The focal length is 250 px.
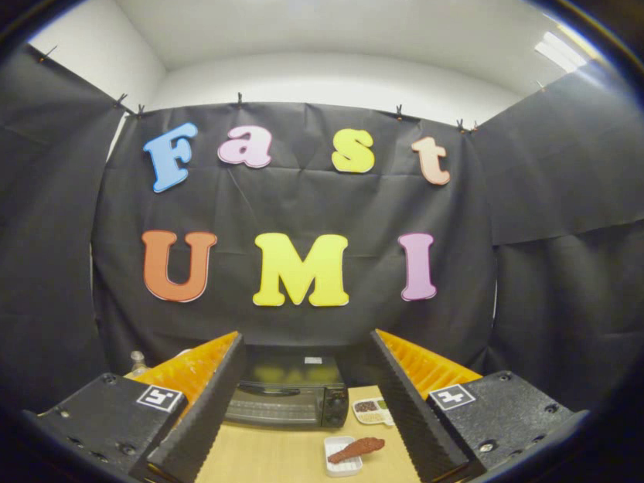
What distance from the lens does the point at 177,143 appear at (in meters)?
0.891

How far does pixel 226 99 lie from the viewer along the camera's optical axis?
1035 mm

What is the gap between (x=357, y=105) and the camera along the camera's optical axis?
1.195 meters

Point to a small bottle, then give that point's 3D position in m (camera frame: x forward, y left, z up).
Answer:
(138, 362), at (0.463, 0.506, -0.396)

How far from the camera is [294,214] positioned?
920 millimetres

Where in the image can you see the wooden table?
(278,462)

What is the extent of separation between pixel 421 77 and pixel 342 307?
196.7 cm

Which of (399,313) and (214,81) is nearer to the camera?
(399,313)

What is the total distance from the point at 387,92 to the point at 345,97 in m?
0.340

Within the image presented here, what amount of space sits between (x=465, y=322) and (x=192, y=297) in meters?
1.117

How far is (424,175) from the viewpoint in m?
1.013

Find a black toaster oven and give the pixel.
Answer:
(286,396)

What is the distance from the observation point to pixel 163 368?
0.271 ft

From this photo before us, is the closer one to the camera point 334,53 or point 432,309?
point 432,309

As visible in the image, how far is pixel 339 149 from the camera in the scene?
3.264 feet

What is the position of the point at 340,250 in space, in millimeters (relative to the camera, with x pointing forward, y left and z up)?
(920, -69, -39)

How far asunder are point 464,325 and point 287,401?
0.800 metres

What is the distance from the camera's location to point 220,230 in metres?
0.862

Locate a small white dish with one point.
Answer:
(342,457)

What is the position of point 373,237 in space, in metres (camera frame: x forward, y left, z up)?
(0.941, -0.199, 0.017)
